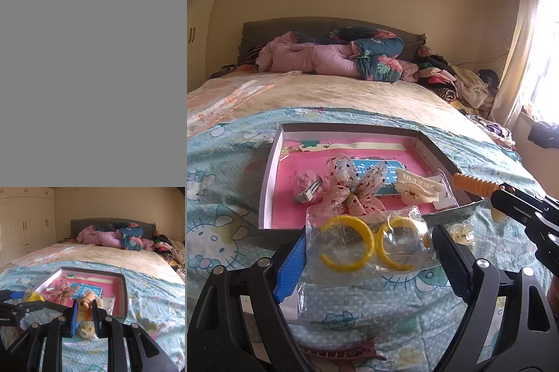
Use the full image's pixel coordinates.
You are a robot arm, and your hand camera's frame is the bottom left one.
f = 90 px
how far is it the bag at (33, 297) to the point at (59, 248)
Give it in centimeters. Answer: approx. 112.9 centimeters
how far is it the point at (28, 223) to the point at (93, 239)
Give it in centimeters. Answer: approx. 187.4 centimeters
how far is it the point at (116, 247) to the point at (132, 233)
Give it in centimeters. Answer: approx. 34.8 centimeters
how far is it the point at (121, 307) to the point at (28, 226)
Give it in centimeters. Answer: approx. 259.3 centimeters
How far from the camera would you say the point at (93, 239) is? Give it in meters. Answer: approx. 1.269 meters
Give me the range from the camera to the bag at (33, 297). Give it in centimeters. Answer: approx. 15.3 centimeters
